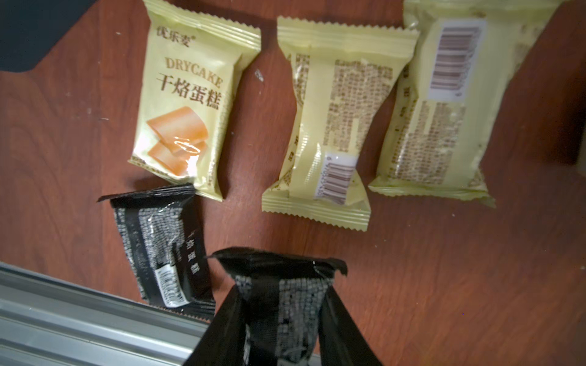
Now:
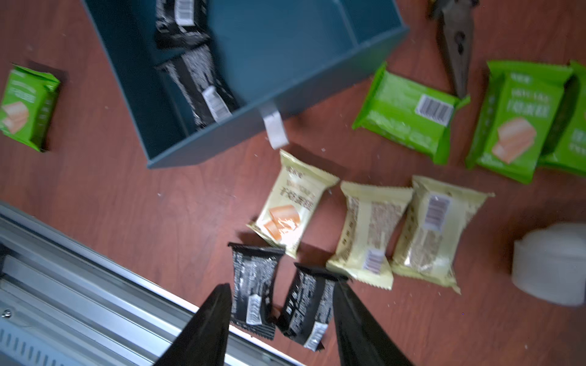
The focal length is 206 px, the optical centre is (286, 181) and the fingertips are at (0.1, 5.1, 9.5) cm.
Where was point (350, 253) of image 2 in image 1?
[294, 167]
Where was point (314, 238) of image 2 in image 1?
[245, 164]
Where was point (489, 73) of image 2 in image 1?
out of view
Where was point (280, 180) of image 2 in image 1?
[151, 60]
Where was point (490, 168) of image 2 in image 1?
out of view
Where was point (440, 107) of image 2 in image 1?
out of view
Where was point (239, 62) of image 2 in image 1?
out of view
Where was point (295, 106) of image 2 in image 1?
out of view
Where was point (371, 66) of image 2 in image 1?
out of view
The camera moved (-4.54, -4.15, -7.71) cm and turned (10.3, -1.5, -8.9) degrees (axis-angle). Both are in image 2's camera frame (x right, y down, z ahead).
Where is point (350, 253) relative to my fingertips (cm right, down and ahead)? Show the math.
Match in image 1: (294, 167)
Lens distortion: small
Without the rotation = (294, 167) rotated by (-10.3, 1.5, 8.9) degrees = (299, 206)
Parallax in x = 299 - 350 = -51 px
Pixels from centre = 299 - 286 = 13 px
Depth = (focal length * move right - pixels from centre * move ahead) / parallax = (206 * (-4.54) - 13 * (-7.71)) / (-51) = (-935.24 - (-100.23)) / (-51) = -835.01 / (-51) = 16.4 cm
Right of the camera ≈ 5.1 cm
Down from the camera ≈ 5.4 cm
From the fingertips = (right, down, depth) - fingertips = (5.1, 5.4, 16.4) - (0.1, 5.1, 9.5) = (5.0, 0.3, 6.9) cm
Would closing now pinch that exact spot? no
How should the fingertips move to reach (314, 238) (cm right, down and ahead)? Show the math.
Match in image 1: (245, 164)
Lens distortion: small
Without the rotation = (245, 164) rotated by (-10.3, 1.5, 8.9) degrees = (251, 195)
Parallax in x = 251 - 314 = -63 px
Pixels from centre = 251 - 286 = -35 px
Depth = (focal length * move right - pixels from centre * move ahead) / parallax = (206 * (-4.54) - (-35) * (-7.71)) / (-63) = (-935.24 - 269.85) / (-63) = -1205.09 / (-63) = 19.1 cm
Right of the camera ≈ 2.6 cm
Down from the camera ≈ 4.9 cm
From the fingertips = (right, down, depth) - fingertips = (2.6, 4.9, 19.1) - (0.1, 5.1, 9.5) = (2.5, -0.2, 9.6) cm
Would closing now pinch that exact spot? no
